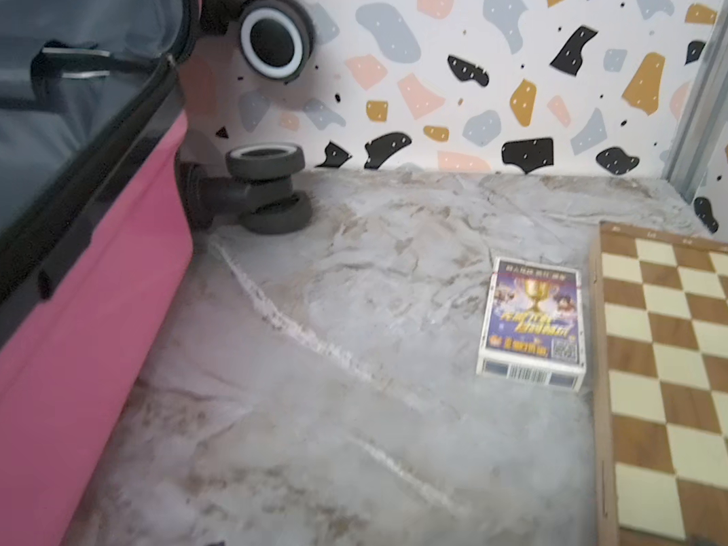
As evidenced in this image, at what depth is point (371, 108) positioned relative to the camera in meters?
0.461

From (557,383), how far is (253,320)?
186 mm

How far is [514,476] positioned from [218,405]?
153mm

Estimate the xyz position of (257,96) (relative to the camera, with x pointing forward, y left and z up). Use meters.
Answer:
(0.471, 0.093, 0.153)

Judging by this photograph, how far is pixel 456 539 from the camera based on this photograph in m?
0.184

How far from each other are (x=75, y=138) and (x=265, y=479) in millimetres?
257

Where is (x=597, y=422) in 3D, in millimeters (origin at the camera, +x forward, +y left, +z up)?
(204, -115, -69)

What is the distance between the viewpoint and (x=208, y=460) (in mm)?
227

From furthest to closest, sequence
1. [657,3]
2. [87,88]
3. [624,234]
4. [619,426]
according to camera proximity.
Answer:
[657,3], [87,88], [624,234], [619,426]

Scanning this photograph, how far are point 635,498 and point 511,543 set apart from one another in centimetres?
5.5

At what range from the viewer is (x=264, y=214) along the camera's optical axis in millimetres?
360

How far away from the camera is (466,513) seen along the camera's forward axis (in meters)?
0.191

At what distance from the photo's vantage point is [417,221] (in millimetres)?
378

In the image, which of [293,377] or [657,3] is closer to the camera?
[293,377]

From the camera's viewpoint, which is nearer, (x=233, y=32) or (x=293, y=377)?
(x=293, y=377)

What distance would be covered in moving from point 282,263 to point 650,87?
0.378 metres

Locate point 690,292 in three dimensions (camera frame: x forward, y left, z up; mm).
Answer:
(246, -199, -10)

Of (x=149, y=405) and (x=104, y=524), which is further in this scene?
(x=149, y=405)

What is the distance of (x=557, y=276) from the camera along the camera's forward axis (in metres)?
0.283

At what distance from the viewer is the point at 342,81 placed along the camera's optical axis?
1.485 ft

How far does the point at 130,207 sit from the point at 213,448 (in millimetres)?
111

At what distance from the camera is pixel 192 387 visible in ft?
0.860

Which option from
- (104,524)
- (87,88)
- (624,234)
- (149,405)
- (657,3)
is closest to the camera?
(104,524)
